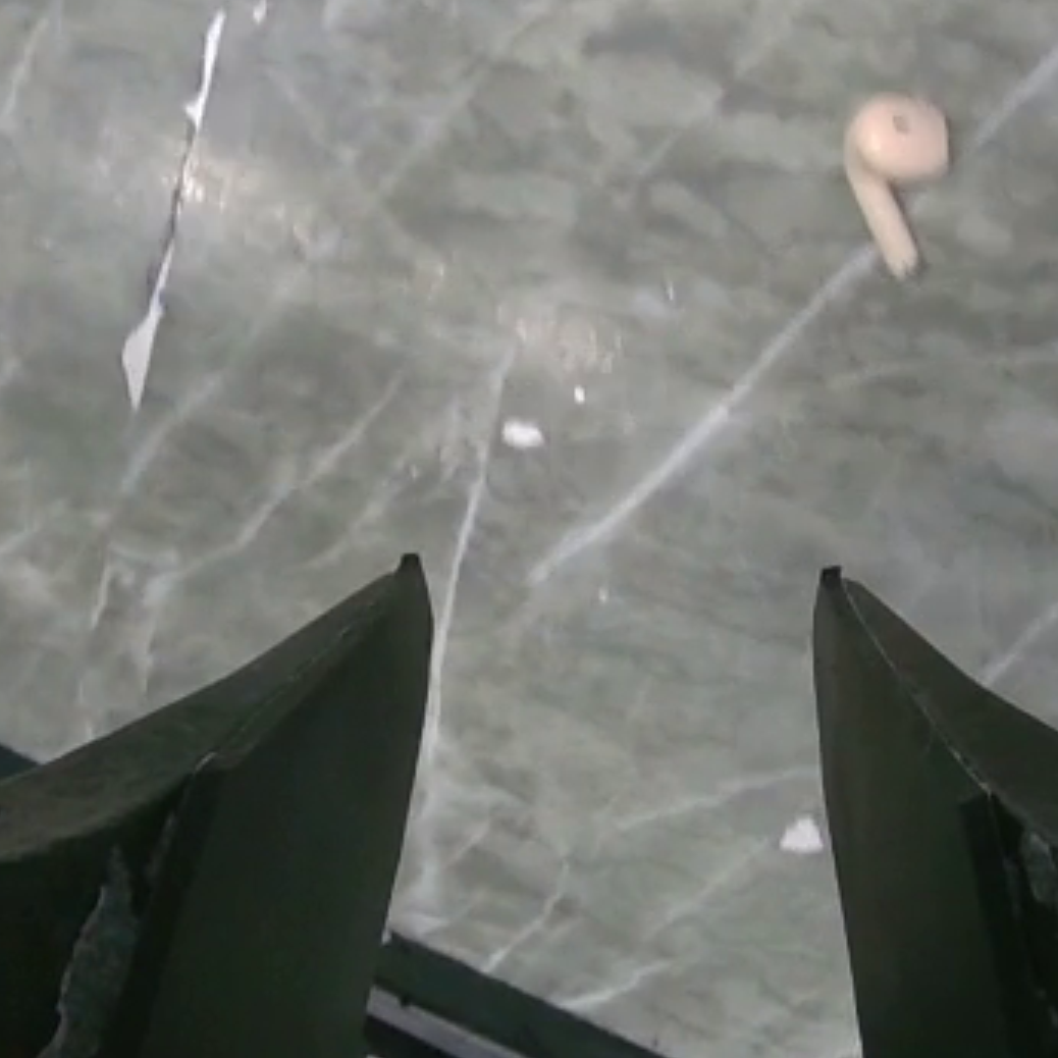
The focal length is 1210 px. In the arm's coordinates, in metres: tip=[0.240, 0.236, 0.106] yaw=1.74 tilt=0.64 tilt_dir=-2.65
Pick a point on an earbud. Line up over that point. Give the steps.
Earbud: pixel (897, 136)
Going straight down, the gripper lands at: (745, 419)
Error right in the image ~ 0.028 m
Error up in the image ~ 0.054 m
Image right, in the arm's axes = (cos(yaw), sin(yaw)) = (cos(1.74), sin(1.74)) = (-0.168, 0.986)
Image up, in the arm's axes = (-sin(yaw), cos(yaw)) = (-0.986, -0.168)
Move = error right * image right + error up * image up = 0.028 * (-0.168, 0.986) + 0.054 * (-0.986, -0.168) = (-0.058, 0.019) m
Goal = tip + move = (0.240, 0.236) + (-0.058, 0.019) = (0.182, 0.255) m
Distance to move = sqrt((-0.058)**2 + 0.019**2) = 0.061 m
Lined up already (within 0.02 m)? 0.061 >= 0.02, so no
